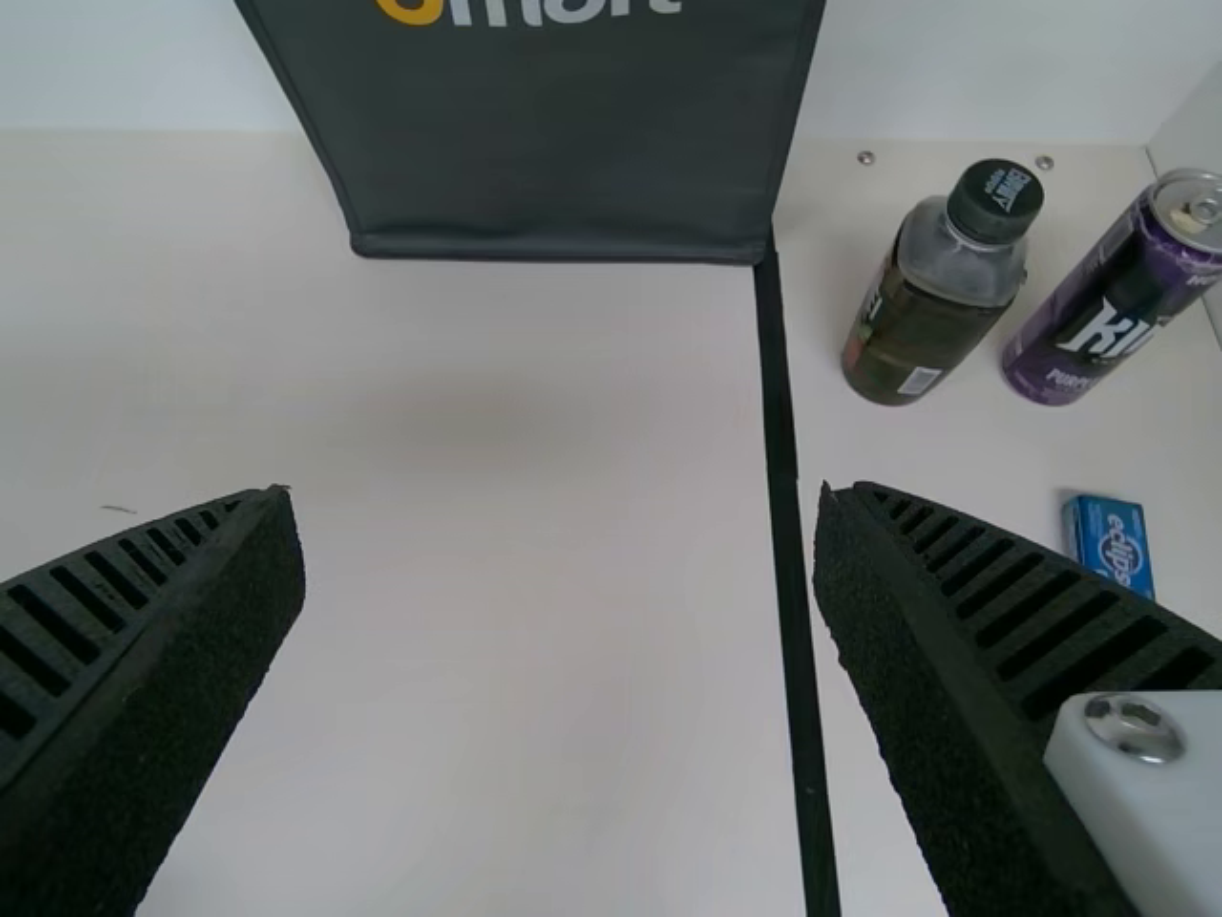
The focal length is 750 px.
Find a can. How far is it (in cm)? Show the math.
Pixel: (1152, 266)
Edge pixels: (1087, 256), (1163, 325)
Size in the image = sqrt((1163 - 1087)^2 + (325 - 256)^2) = 103 px
True size: about 5.4 cm
Distance from the camera = focal length * true size / size in the image = 750 * 5.4 / 103 = 39.3 cm
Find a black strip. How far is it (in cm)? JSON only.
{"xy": [812, 803], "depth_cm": 39.3}
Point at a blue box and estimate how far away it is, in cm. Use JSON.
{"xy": [1104, 530], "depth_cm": 43.6}
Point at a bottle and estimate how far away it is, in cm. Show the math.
Pixel: (951, 272)
Edge pixels: (889, 255), (1004, 311)
Size in the image = sqrt((1004 - 889)^2 + (311 - 255)^2) = 128 px
True size: about 6.6 cm
Distance from the camera = focal length * true size / size in the image = 750 * 6.6 / 128 = 38.7 cm
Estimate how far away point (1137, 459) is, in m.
0.48
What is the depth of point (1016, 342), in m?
0.49
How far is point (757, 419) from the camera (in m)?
0.49
